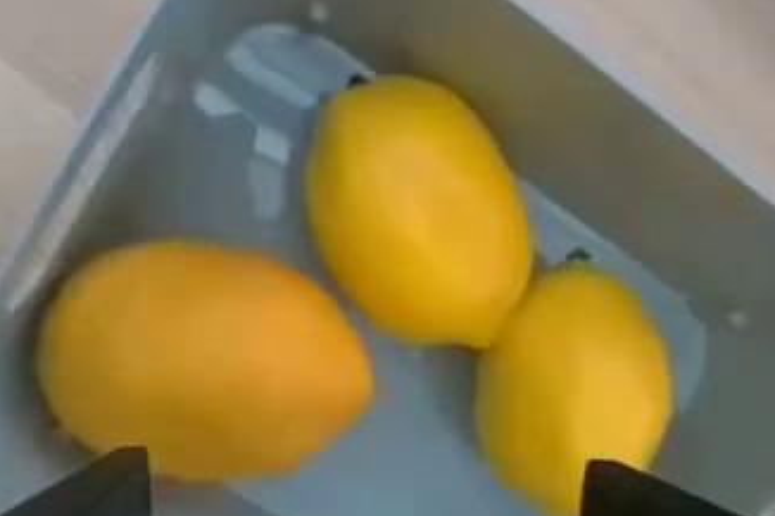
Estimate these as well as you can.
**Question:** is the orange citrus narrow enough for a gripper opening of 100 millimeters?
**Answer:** Yes.

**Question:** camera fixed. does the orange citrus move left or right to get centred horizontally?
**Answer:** Right.

